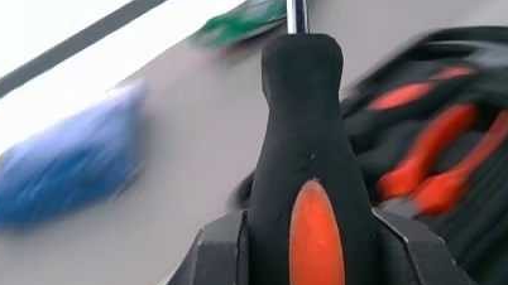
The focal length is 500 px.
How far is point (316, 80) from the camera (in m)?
0.10
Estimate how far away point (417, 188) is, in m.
0.27
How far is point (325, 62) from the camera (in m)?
0.10
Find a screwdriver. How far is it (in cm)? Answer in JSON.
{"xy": [306, 276], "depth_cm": 7.5}
